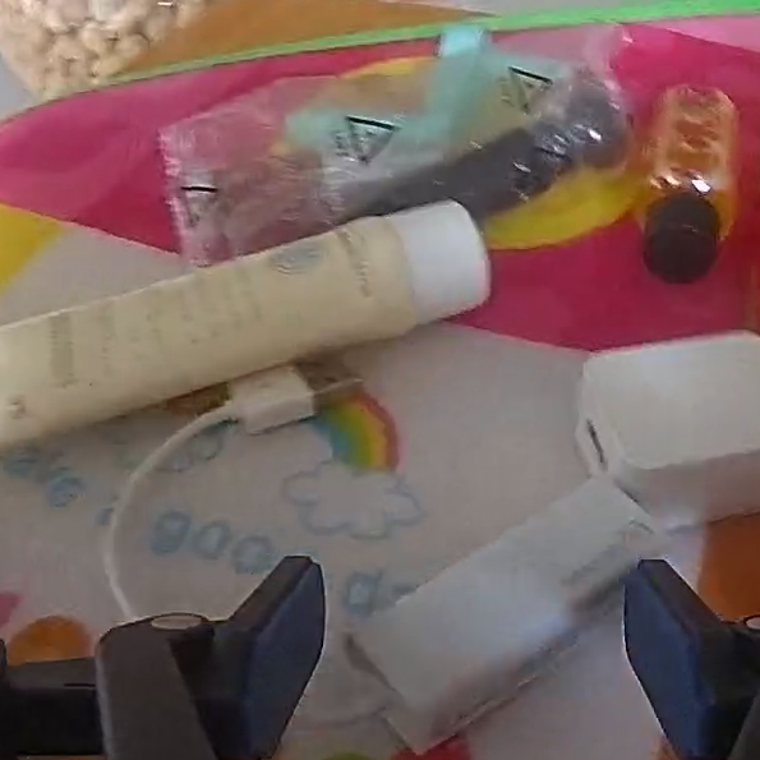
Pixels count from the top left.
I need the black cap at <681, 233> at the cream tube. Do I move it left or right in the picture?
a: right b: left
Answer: b: left
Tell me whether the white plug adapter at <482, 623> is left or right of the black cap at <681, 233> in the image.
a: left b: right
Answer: a: left
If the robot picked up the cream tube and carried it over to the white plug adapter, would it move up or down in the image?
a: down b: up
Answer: a: down
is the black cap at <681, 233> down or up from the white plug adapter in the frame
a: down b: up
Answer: b: up
